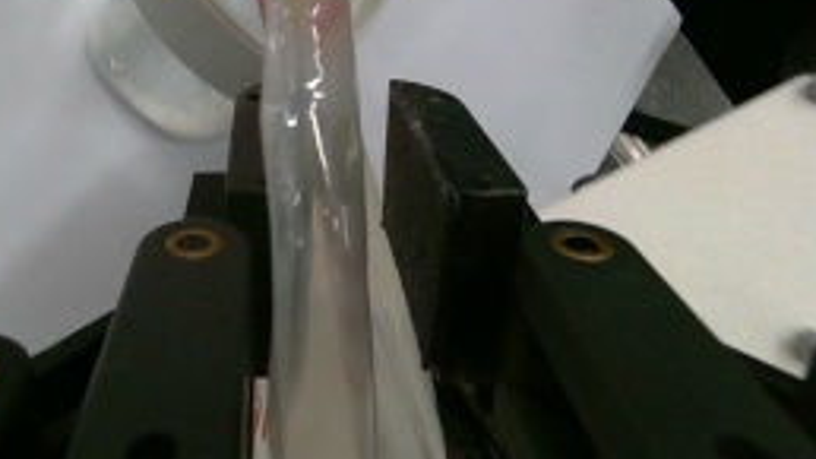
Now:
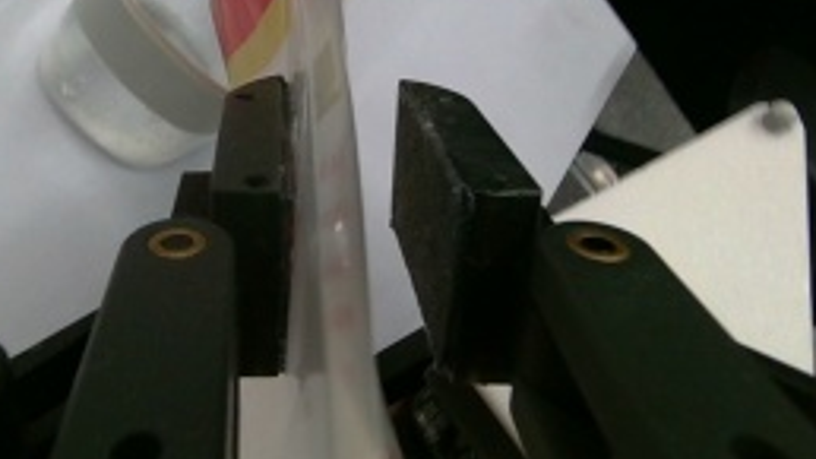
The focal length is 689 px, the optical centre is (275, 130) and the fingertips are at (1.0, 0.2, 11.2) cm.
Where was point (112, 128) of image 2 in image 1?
[161, 101]
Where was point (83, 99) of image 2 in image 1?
[132, 73]
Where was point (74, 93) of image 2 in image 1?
[122, 67]
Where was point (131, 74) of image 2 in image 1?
[183, 45]
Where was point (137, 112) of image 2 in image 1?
[188, 84]
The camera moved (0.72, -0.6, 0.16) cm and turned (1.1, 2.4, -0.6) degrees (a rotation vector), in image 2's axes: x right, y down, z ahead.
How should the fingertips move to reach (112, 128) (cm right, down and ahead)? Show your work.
Match in image 1: (161, 101)
Lens distortion: small
Corrected for the turn = (161, 101) rotated by (-1.1, -2.4, 0.6) degrees = (131, 113)
Parallax in x = 131 - 112 = 19 px
Pixels from centre = 131 - 275 = -144 px
Depth = (focal length * move right - pixels from centre * move ahead) / parallax = (689 * 0.72 - (-144) * 0.16) / 19 = (496.08 - (-23.04)) / 19 = 519.12 / 19 = 27.3 cm
Right of the camera = (x - centre x) * depth / focal length = (112 - 275) * 27.3 / 689 = -6.5 cm
Down from the camera = (y - centre y) * depth / focal length = (128 - 130) * 27.3 / 689 = -0.1 cm
Offset = (right, down, depth) - fingertips = (-6.5, -0.1, 27.3) - (1.0, 0.2, 11.2) = (-7.5, -0.3, 16.1) cm
Would the fingertips close on that exact spot? no
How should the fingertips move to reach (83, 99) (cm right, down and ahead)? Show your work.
Match in image 1: (132, 73)
Lens distortion: small
Corrected for the turn = (132, 73) rotated by (-1.1, -2.4, 0.6) degrees = (102, 84)
Parallax in x = 102 - 83 = 19 px
Pixels from centre = 102 - 275 = -173 px
Depth = (focal length * move right - pixels from centre * move ahead) / parallax = (689 * 0.72 - (-173) * 0.16) / 19 = (496.08 - (-27.68)) / 19 = 523.76 / 19 = 27.6 cm
Right of the camera = (x - centre x) * depth / focal length = (83 - 275) * 27.6 / 689 = -7.7 cm
Down from the camera = (y - centre y) * depth / focal length = (99 - 130) * 27.6 / 689 = -1.2 cm
Offset = (right, down, depth) - fingertips = (-7.7, -1.2, 27.6) - (1.0, 0.2, 11.2) = (-8.7, -1.4, 16.4) cm
Would the fingertips close on that exact spot? no
